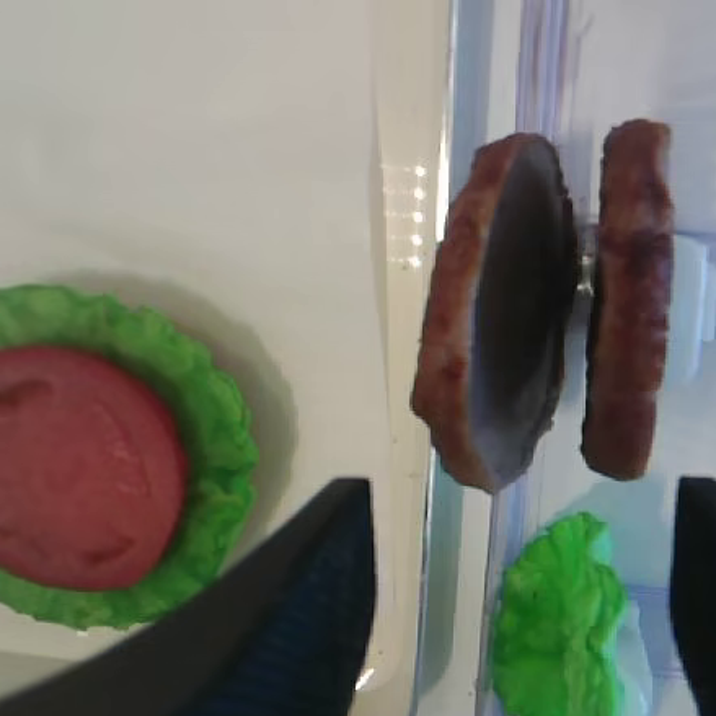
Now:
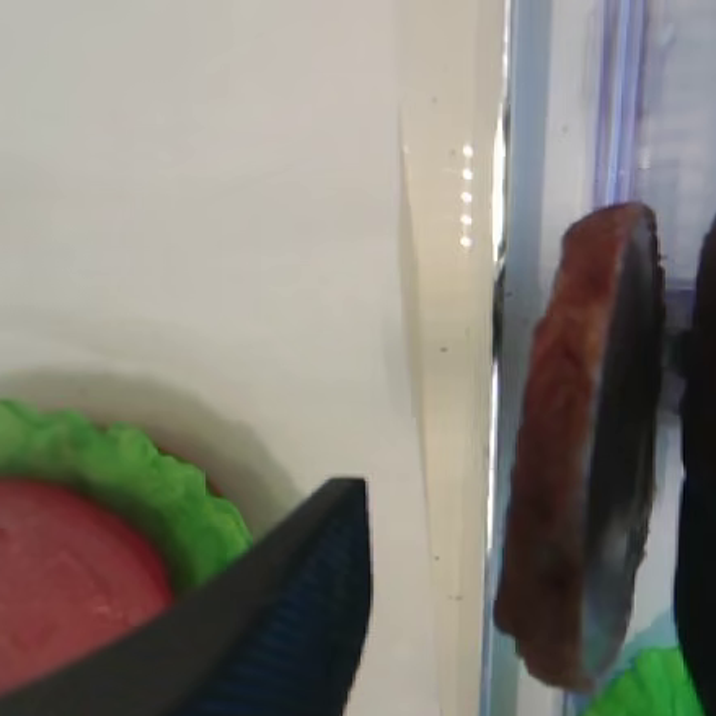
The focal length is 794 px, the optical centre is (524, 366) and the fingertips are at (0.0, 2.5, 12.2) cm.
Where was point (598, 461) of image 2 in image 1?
[487, 297]
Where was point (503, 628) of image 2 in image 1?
[417, 413]
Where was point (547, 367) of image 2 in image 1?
[452, 232]
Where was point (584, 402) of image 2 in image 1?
[475, 250]
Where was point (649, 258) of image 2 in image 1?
[555, 186]
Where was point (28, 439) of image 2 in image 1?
[72, 316]
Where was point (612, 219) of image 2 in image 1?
[512, 139]
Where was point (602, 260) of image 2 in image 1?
[498, 161]
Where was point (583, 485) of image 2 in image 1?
[471, 304]
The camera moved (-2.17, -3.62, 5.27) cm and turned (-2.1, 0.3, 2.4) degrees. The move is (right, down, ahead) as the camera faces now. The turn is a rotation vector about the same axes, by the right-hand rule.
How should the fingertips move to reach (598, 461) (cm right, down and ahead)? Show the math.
In image 1: (487, 297)
Lens distortion: small
Without the rotation = (487, 297) rotated by (2.1, -0.3, -2.4) degrees = (479, 269)
Shift in y = 269 − 461 = -192 px
Pixels from centre = 269 − 366 = -97 px
Depth = (focal length × move down − pixels from centre × move ahead) ÷ shift = (794 × (-3.62) − (-97) × 5.27) ÷ (-192) = (-2874.28 − (-511.19)) ÷ (-192) = -2363.09 ÷ (-192) = 12.3 cm
Right of the camera = (x − centre x) × depth ÷ focal length = (598 − 524) × 12.3 ÷ 794 = 1.1 cm
Down from the camera = (y − centre y) × depth ÷ focal length = (461 − 366) × 12.3 ÷ 794 = 1.5 cm
Offset = (right, down, depth) − fingertips = (1.1, 1.5, 12.3) − (0.0, 2.5, 12.2) = (1.1, -1.0, 0.1) cm
Would closing now pinch that exact spot? yes
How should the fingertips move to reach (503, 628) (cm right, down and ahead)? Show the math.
In image 1: (417, 413)
Lens distortion: small
Without the rotation = (417, 413) rotated by (2.1, -0.3, -2.4) degrees = (414, 388)
Shift in y = 388 − 628 = -240 px
Pixels from centre = 388 − 366 = 22 px
Depth = (focal length × move down − pixels from centre × move ahead) ÷ shift = (794 × (-3.62) − 22 × 5.27) ÷ (-240) = (-2874.28 − 115.94) ÷ (-240) = -2990.22 ÷ (-240) = 12.5 cm
Right of the camera = (x − centre x) × depth ÷ focal length = (503 − 524) × 12.5 ÷ 794 = -0.3 cm
Down from the camera = (y − centre y) × depth ÷ focal length = (628 − 366) × 12.5 ÷ 794 = 4.1 cm
Offset = (right, down, depth) − fingertips = (-0.3, 4.1, 12.5) − (0.0, 2.5, 12.2) = (-0.3, 1.6, 0.3) cm
Would closing now pinch that exact spot? maybe
